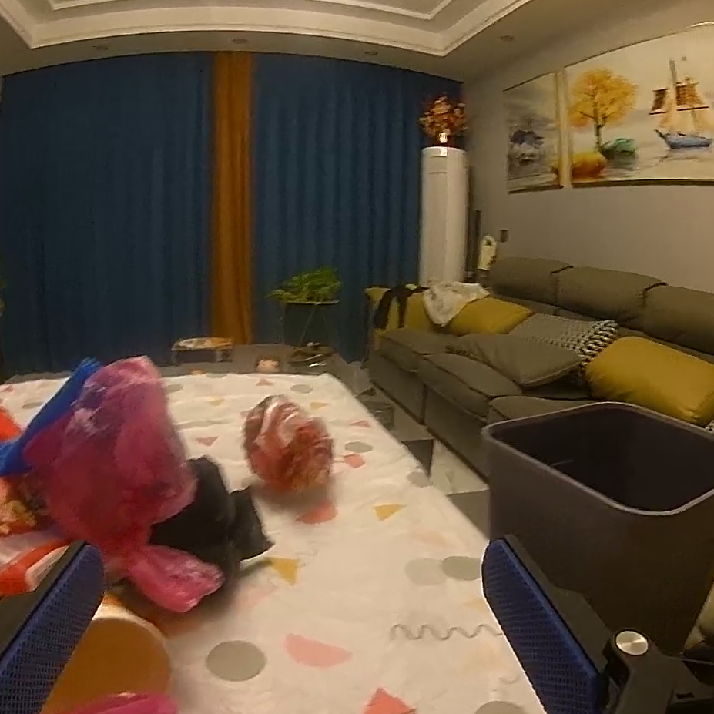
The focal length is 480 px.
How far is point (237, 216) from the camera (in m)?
3.125
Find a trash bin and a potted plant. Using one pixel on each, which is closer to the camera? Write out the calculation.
Trash bin: pixel (662, 490), depth ≈ 38.0 cm
Potted plant: pixel (307, 299), depth ≈ 158.6 cm
Compare the depths: 38.0 < 158.6
Closer to the camera: trash bin
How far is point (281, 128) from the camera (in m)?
2.962
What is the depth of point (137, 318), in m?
3.232
